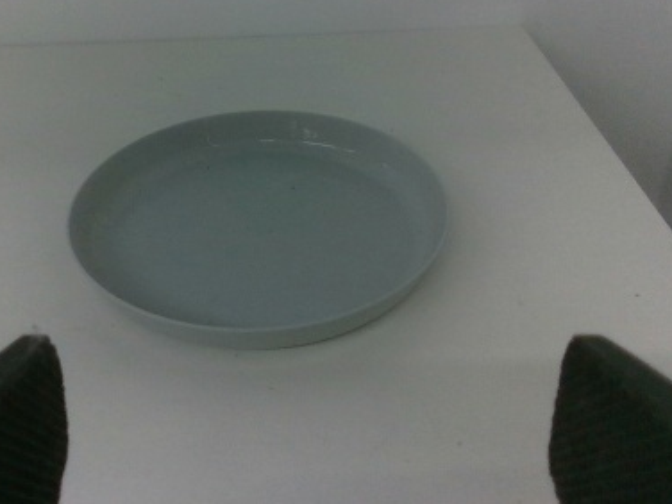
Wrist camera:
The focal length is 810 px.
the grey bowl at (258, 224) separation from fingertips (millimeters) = 289
